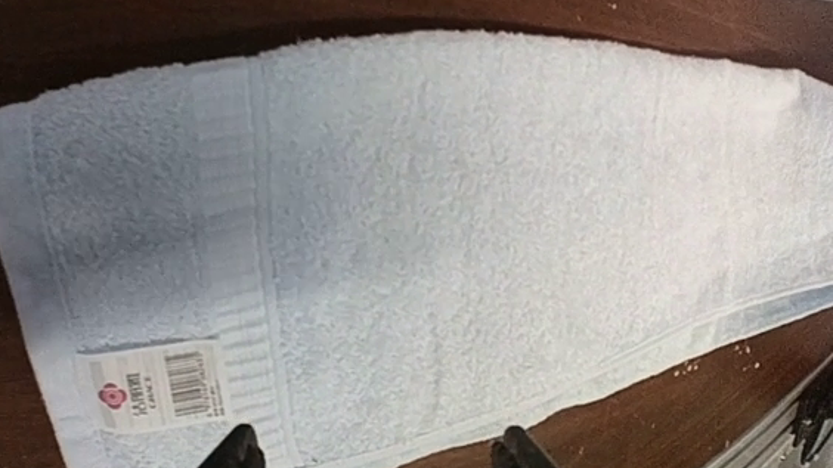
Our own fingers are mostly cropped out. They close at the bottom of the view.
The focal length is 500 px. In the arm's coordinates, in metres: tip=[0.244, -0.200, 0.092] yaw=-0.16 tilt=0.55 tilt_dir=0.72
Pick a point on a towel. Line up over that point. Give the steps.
Towel: at (381, 250)
Going straight down, the gripper lands at: (296, 346)
Error right in the picture ≈ 0.031 m
Error up in the picture ≈ 0.032 m
Picture right, in the arm's axes = (cos(yaw), sin(yaw)) = (cos(-0.16), sin(-0.16)) = (0.987, -0.159)
Picture up, in the arm's axes = (-sin(yaw), cos(yaw)) = (0.159, 0.987)
Move = error right × picture right + error up × picture up = 0.031 × (0.987, -0.159) + 0.032 × (0.159, 0.987) = (0.036, 0.027) m
New position = tip + move = (0.244, -0.200) + (0.036, 0.027) = (0.280, -0.173) m
Length of the move = √(0.036² + 0.027²) = 0.045 m
Lined up to begin with (within 0.02 m)? 0.045 ≥ 0.02, so no
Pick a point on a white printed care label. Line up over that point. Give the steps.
White printed care label: at (155, 387)
Going straight down, the gripper lands at: (296, 346)
Error right in the picture ≈ -0.050 m
Error up in the picture ≈ -0.012 m
Picture right, in the arm's axes = (cos(yaw), sin(yaw)) = (cos(-0.16), sin(-0.16)) = (0.987, -0.159)
Picture up, in the arm's axes = (-sin(yaw), cos(yaw)) = (0.159, 0.987)
Move = error right × picture right + error up × picture up = -0.050 × (0.987, -0.159) + (-0.012) × (0.159, 0.987) = (-0.051, -0.004) m
New position = tip + move = (0.244, -0.200) + (-0.051, -0.004) = (0.193, -0.204) m
Length of the move = √((-0.051)² + (-0.004)²) = 0.051 m
Lined up to begin with (within 0.02 m)? 0.051 ≥ 0.02, so no
